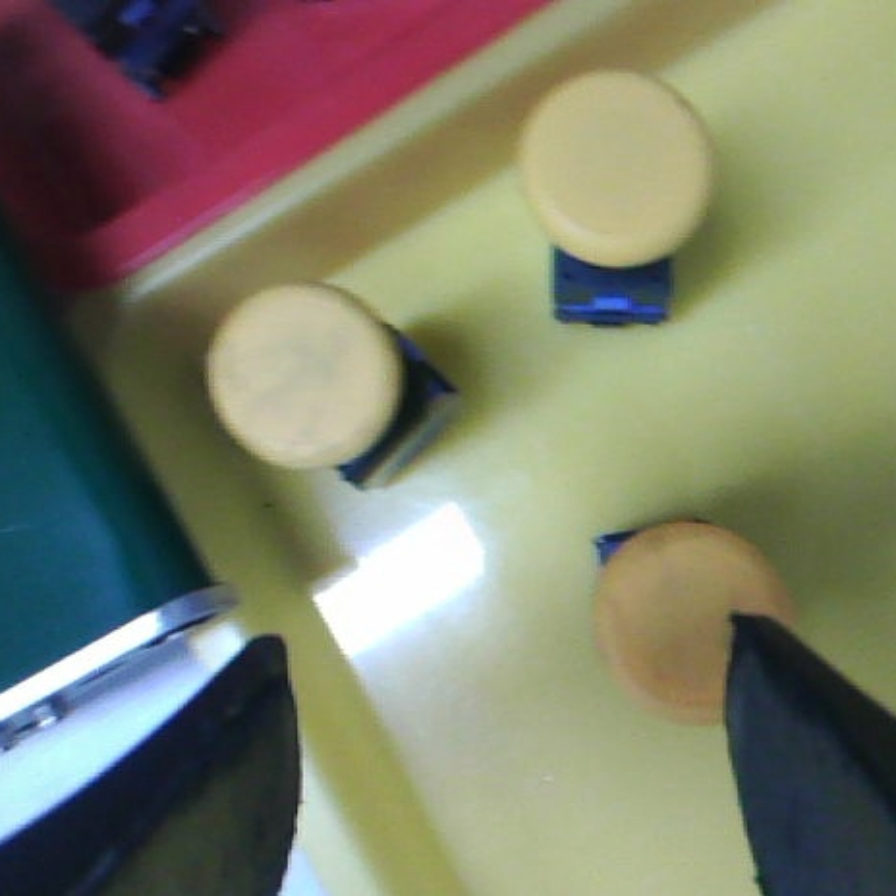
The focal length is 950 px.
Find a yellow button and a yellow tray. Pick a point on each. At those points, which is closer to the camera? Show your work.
Yellow button: at (616, 155), depth ≈ 18.6 cm
Yellow tray: at (879, 387), depth ≈ 25.4 cm
Compare the depths: 18.6 < 25.4
Answer: yellow button
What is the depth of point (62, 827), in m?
0.07
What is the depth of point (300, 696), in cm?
23.8
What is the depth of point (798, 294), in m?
0.26
